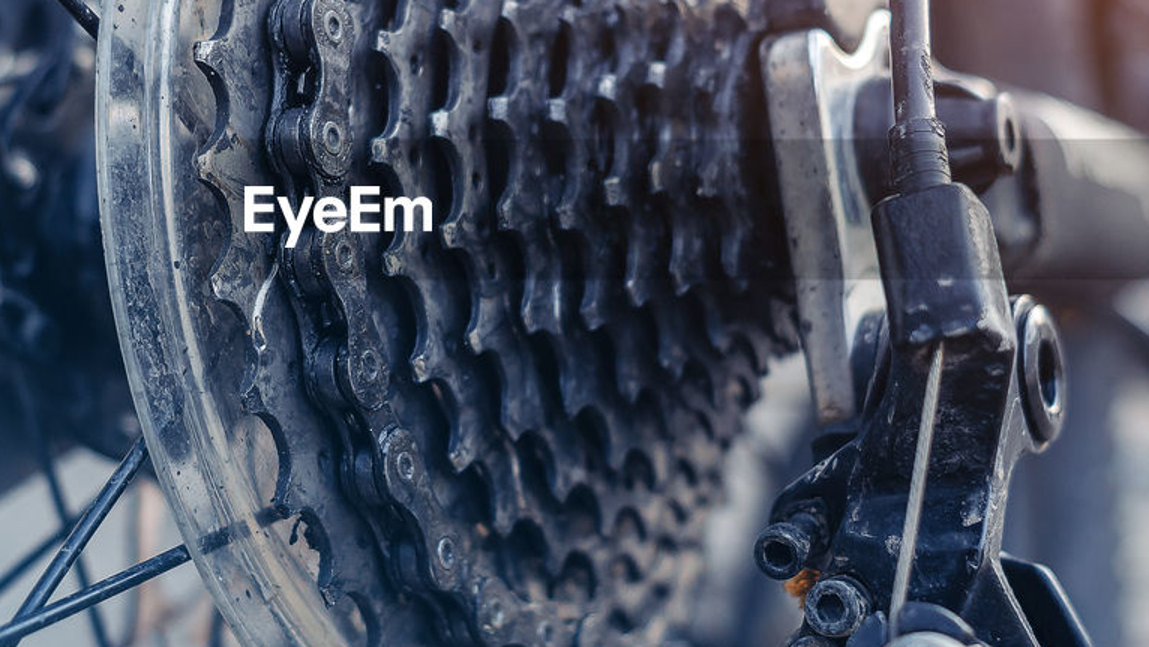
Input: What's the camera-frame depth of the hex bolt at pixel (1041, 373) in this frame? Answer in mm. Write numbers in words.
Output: One hundred seventy-six millimetres
